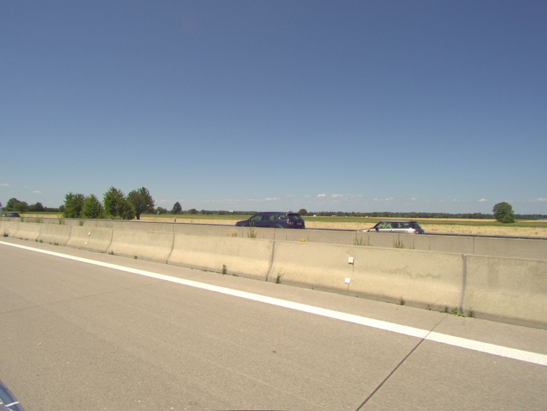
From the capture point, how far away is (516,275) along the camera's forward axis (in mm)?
4725

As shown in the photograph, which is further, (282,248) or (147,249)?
(147,249)

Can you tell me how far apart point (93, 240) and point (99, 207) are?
5973 centimetres

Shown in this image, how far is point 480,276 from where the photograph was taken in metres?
4.99

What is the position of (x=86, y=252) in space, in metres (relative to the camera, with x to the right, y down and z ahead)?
(-6.71, 1.64, 11.87)

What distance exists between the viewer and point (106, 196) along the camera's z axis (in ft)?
188

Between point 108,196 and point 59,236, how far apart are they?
47.6m

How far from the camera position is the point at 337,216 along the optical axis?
17192mm

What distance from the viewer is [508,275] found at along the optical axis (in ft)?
15.7

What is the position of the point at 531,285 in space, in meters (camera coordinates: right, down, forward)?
(3.34, 1.01, 4.64)

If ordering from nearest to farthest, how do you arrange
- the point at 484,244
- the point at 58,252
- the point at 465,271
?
the point at 465,271 < the point at 484,244 < the point at 58,252

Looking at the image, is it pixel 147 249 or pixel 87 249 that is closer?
pixel 147 249

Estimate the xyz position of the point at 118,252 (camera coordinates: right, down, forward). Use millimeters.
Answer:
(-4994, 1457, 10723)

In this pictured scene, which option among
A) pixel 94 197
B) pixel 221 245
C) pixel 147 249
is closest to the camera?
pixel 221 245

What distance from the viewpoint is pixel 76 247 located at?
12.6m

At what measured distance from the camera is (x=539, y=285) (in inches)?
180

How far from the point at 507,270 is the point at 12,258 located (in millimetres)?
12808

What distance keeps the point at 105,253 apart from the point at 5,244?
753 centimetres

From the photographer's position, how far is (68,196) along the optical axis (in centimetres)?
6852

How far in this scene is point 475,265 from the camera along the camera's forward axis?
501 centimetres

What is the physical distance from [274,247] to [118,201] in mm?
56653

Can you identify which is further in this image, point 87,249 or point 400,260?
point 87,249

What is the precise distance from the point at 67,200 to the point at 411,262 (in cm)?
7709
